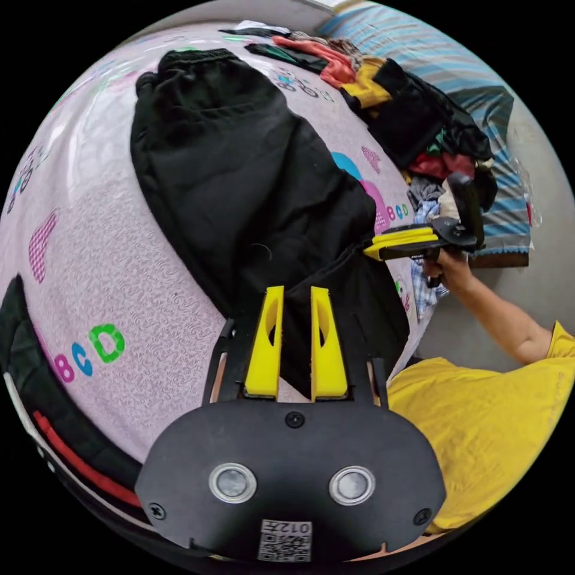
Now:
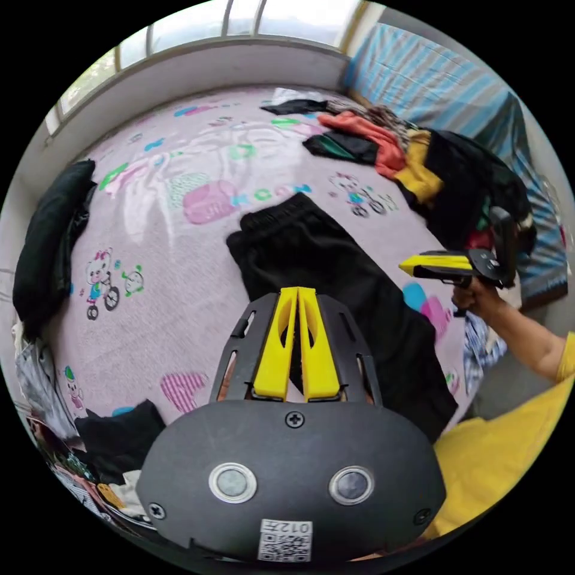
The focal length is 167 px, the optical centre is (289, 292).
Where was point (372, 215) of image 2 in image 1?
[300, 93]
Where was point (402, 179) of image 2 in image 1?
[347, 88]
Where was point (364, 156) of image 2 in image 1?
[310, 64]
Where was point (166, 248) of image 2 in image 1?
out of view
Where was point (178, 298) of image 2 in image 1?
out of view
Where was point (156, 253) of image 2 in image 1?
out of view
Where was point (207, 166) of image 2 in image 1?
out of view
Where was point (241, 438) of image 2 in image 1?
on the gripper
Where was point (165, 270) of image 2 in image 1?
out of view
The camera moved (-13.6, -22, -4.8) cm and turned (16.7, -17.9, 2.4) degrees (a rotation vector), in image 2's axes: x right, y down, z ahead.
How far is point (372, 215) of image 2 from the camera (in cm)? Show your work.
Match in image 1: (300, 93)
Lens distortion: too large to triangulate
Estimated depth: about 40.8 cm
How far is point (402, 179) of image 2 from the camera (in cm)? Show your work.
Match in image 1: (347, 88)
Lens distortion: too large to triangulate
Estimated depth: about 46.9 cm
